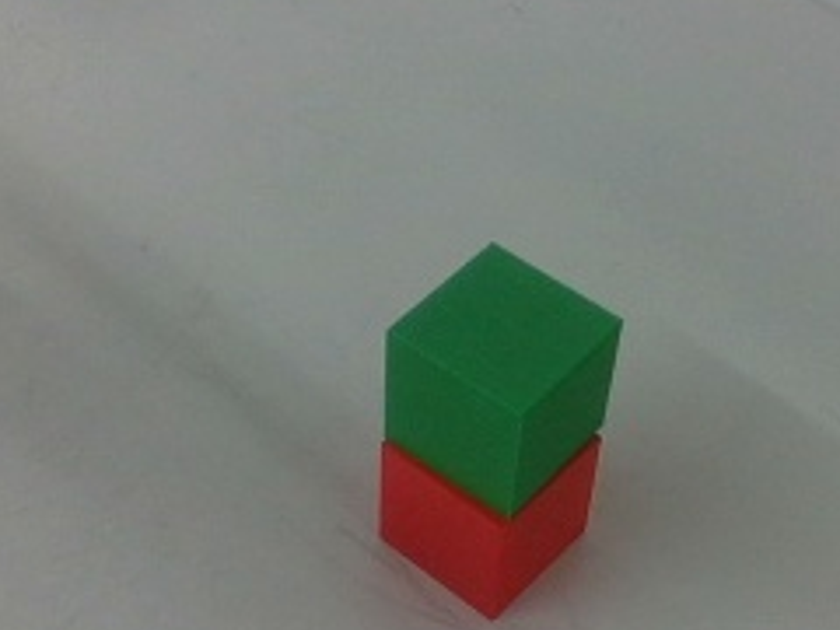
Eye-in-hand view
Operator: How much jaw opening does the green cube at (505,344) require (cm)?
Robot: 6.8cm
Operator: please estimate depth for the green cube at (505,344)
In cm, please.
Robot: 45.3cm
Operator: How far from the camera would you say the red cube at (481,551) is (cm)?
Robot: 48.8cm
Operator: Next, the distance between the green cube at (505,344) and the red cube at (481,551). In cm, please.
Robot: 7.3cm
